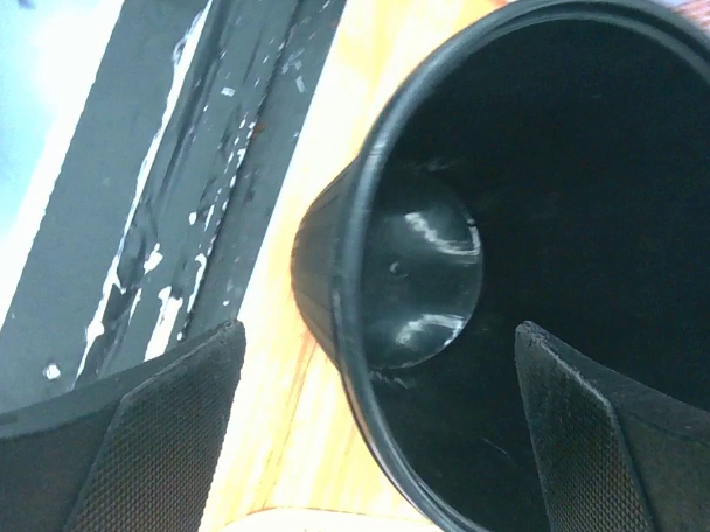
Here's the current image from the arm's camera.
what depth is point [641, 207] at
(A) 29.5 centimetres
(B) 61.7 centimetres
A

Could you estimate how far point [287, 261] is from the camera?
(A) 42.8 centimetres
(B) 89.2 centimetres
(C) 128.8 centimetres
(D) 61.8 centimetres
A

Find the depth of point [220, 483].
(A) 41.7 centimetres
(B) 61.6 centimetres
A

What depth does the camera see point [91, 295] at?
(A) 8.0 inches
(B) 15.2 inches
B

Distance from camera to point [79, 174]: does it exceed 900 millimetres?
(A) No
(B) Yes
A

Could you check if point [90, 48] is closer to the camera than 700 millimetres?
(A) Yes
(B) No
A

